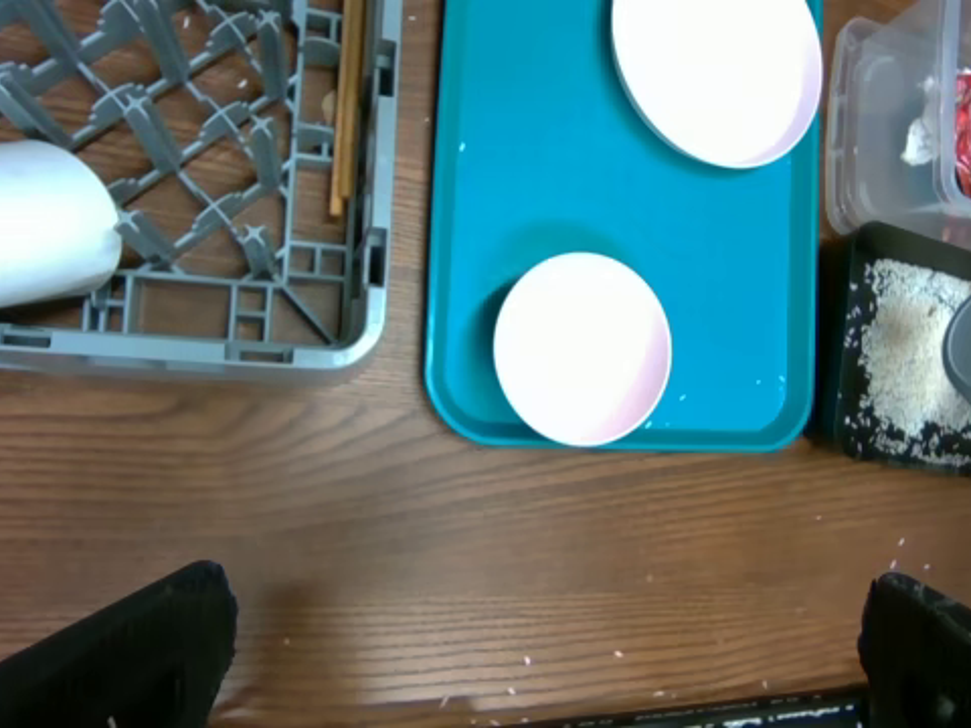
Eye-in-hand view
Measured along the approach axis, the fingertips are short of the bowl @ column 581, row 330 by 332 mm.
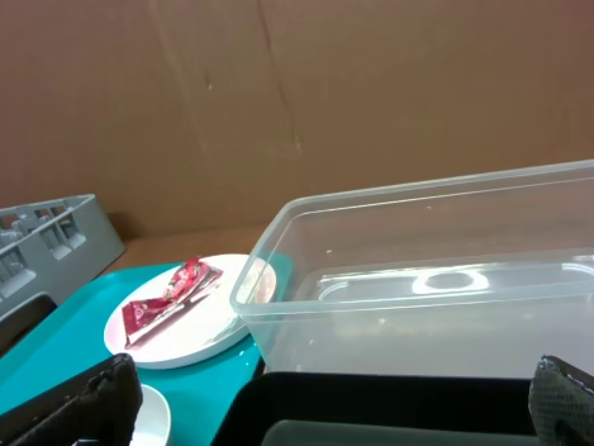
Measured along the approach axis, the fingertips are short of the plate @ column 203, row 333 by 263 mm.
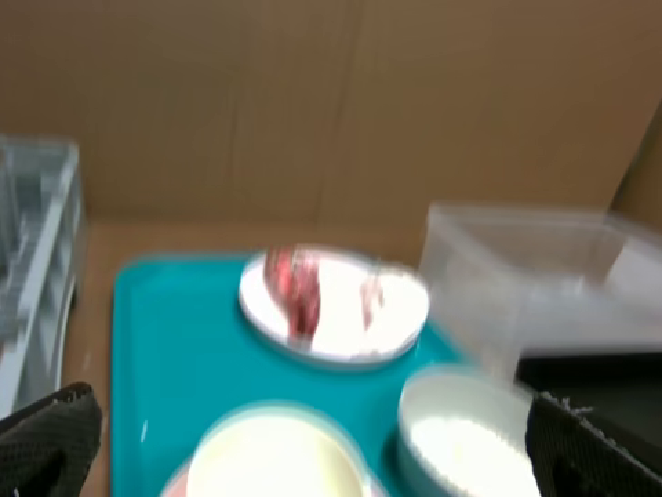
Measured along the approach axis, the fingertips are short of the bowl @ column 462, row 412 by 187 mm.
